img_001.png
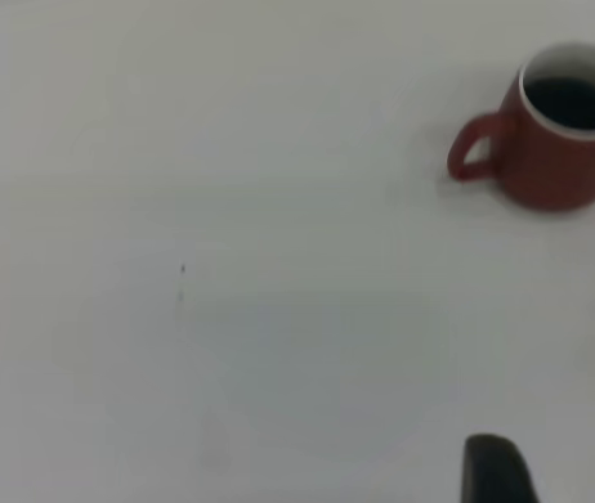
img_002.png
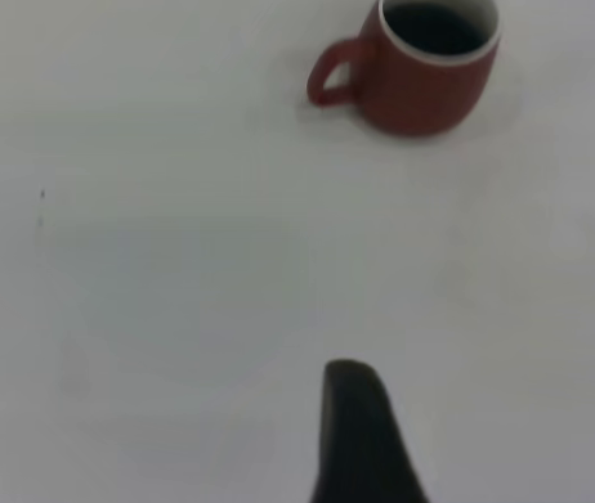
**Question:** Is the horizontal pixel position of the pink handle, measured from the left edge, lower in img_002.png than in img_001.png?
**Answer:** Yes.

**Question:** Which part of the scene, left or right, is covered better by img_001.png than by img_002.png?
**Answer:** Left.

